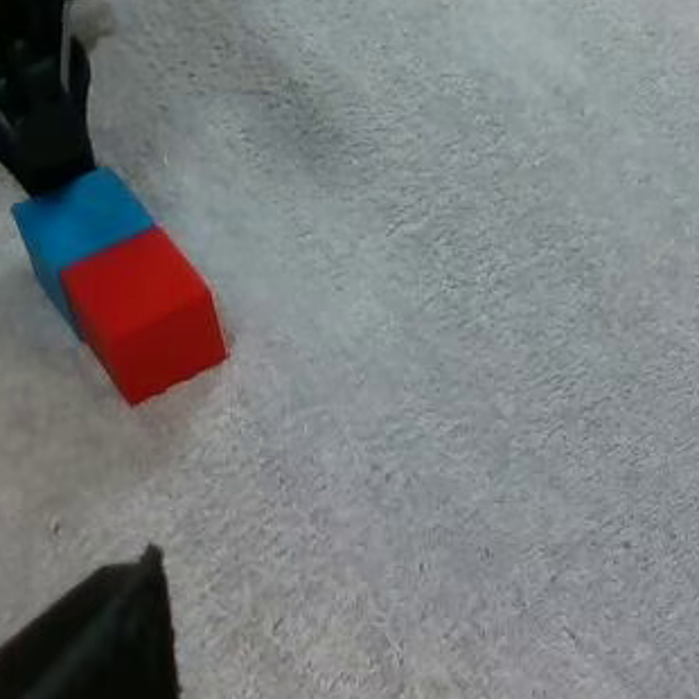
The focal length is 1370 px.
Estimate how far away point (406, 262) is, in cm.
54.6
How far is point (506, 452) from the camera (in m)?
0.48
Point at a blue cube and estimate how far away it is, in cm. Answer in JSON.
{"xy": [84, 217], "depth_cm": 49.9}
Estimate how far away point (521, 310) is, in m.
0.53
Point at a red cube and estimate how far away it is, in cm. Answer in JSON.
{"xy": [140, 305], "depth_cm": 47.2}
